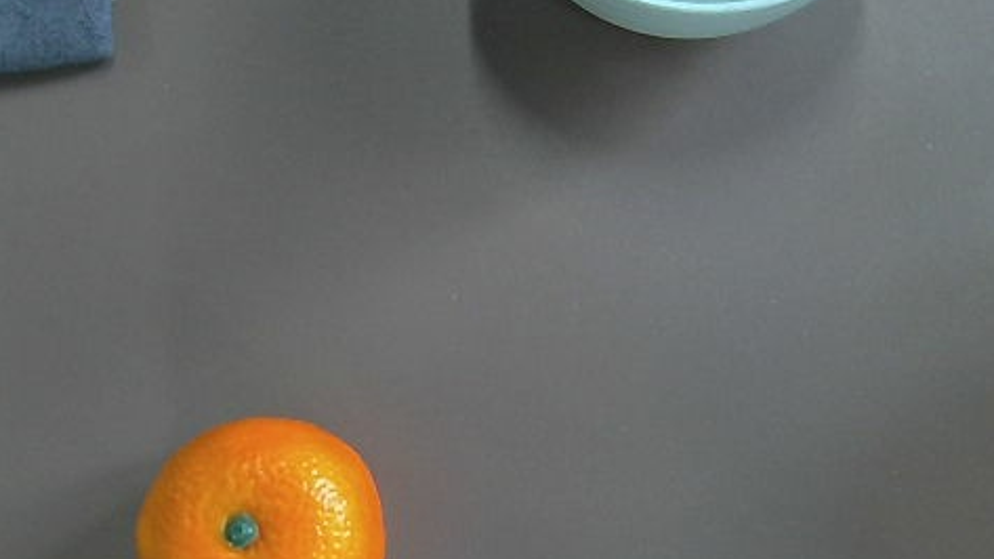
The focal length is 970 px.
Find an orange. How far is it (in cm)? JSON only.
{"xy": [259, 534], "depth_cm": 27.1}
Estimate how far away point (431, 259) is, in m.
0.337
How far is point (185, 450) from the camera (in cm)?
28.6
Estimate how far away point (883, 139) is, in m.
0.332
